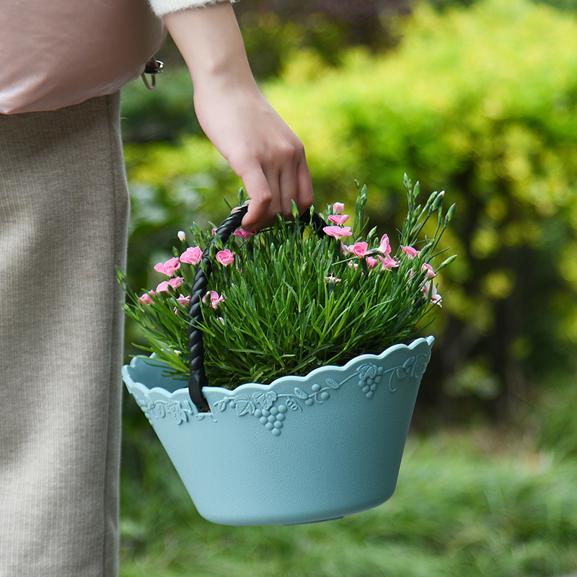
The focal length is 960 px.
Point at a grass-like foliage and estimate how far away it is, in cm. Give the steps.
Pixel: (295, 293)
Opposite edges: (142, 328), (451, 259)
Size in pixels = sqrt((451 - 142)**2 + (328 - 259)**2) = 317 px
True size ~ 30.9 cm
Distance = focal length * true size / size in pixels = 960 * 30.9 / 317 = 93.6 cm
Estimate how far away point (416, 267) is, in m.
0.956
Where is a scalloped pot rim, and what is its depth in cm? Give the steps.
Pixel: (275, 381)
Opposite edges: (130, 388), (431, 345)
Size in pixels = sqrt((431 - 130)**2 + (388 - 345)**2) = 304 px
True size ~ 28.6 cm
Distance = focal length * true size / size in pixels = 960 * 28.6 / 304 = 90.3 cm
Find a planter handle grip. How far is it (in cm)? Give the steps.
Pixel: (201, 293)
Opposite edges: (188, 392), (247, 200)
Size in pixels = sqrt((247 - 188)**2 + (392 - 200)**2) = 201 px
True size ~ 18.5 cm
Distance = focal length * true size / size in pixels = 960 * 18.5 / 201 = 88.4 cm
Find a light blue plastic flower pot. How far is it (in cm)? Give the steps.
Pixel: (289, 436)
Opposite edges: (166, 449), (408, 425)
Size in pixels = sqrt((408 - 166)**2 + (449 - 425)**2) = 243 px
True size ~ 22.9 cm
Distance = focal length * true size / size in pixels = 960 * 22.9 / 243 = 90.5 cm
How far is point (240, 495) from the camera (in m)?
0.914
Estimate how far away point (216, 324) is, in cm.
91.9
